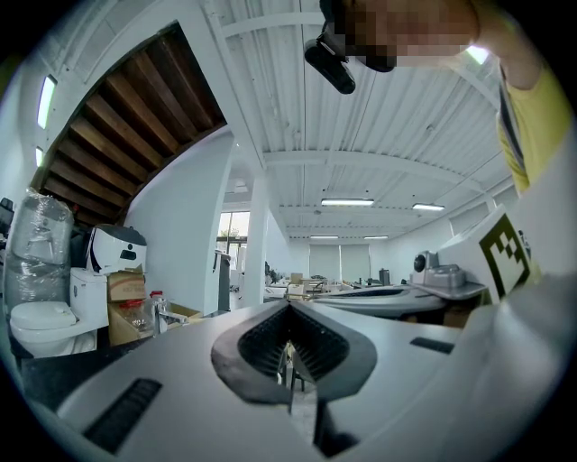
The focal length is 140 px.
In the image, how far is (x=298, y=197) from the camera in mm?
3378

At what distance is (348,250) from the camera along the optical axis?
18.000ft

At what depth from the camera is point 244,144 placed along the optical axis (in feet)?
5.20

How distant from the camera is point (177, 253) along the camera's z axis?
1064mm

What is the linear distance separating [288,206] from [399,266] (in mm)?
5557

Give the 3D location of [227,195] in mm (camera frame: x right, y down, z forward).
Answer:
(-3122, -1885, 6642)

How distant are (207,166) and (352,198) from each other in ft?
10.39

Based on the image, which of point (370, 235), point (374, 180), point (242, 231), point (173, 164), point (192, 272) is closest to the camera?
point (192, 272)

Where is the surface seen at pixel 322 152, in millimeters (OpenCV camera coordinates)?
(547, -1240, 1940)

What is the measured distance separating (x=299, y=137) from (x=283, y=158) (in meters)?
0.40

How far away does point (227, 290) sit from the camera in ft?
5.74

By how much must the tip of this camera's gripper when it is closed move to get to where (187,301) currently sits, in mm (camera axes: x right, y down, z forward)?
(-865, 548, 822)

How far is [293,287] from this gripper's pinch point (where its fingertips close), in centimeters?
254.1

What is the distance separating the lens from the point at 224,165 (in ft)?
4.29

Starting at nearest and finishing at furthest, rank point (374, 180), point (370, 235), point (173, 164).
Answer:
point (173, 164) → point (374, 180) → point (370, 235)

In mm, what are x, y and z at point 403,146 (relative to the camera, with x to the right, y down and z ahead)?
(1877, -1378, 1596)

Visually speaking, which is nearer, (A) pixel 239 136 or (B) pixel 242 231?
(A) pixel 239 136

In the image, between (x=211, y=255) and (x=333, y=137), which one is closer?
(x=211, y=255)

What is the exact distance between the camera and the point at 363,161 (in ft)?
6.15

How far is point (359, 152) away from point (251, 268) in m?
2.49

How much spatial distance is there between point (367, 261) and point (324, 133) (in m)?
5.51

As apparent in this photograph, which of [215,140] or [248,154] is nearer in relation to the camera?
[215,140]

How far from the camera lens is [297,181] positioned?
2.79 metres

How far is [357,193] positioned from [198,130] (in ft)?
10.97

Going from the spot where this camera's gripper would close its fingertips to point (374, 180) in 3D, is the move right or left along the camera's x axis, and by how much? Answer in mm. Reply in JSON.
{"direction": "right", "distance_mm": 1842}

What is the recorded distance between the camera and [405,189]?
2.65 m

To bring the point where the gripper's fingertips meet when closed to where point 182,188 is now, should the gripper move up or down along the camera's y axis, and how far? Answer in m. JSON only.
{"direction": "up", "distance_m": 0.547}
